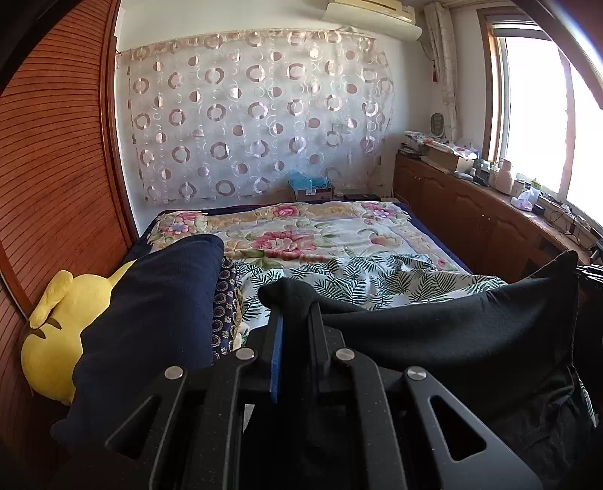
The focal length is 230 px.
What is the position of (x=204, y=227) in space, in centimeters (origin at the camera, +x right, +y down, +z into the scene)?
(-43.8, -12.3, 104.1)

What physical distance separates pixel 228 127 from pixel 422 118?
175.5 cm

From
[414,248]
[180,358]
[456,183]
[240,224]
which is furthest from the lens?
[456,183]

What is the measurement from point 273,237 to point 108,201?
760 mm

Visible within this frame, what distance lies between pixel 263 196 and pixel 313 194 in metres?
0.426

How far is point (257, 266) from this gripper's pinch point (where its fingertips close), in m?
0.641

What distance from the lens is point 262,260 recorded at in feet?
2.677

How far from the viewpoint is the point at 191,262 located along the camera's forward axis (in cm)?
20.6

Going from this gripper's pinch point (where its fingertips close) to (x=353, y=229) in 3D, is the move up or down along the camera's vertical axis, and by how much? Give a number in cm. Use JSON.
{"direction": "up", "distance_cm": 14.5}

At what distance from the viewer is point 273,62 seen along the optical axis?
1.298 metres

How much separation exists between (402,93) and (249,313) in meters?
2.169

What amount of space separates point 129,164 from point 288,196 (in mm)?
1391

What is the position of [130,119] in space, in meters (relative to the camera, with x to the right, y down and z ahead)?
(-1.291, -1.044, 1.243)

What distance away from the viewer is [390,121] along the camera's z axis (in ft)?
5.521

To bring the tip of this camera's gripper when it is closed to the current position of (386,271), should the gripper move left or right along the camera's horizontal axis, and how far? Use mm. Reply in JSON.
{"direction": "right", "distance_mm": 314}

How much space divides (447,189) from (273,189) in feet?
4.435

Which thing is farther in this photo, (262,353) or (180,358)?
(180,358)

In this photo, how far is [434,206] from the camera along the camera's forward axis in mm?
1515

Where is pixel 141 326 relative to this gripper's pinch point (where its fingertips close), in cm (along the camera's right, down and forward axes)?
(-11.9, 2.1, 1.3)

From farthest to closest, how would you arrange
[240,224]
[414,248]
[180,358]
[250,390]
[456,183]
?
[456,183], [240,224], [414,248], [180,358], [250,390]

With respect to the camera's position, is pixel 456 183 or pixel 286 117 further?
pixel 286 117

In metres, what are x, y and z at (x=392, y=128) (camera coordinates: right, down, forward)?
(0.850, -1.107, 1.719)

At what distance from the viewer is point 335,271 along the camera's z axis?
2.453ft

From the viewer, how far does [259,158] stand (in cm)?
169.4

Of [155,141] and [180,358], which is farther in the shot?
[155,141]

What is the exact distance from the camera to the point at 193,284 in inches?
7.37

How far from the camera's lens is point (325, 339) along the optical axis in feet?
0.287
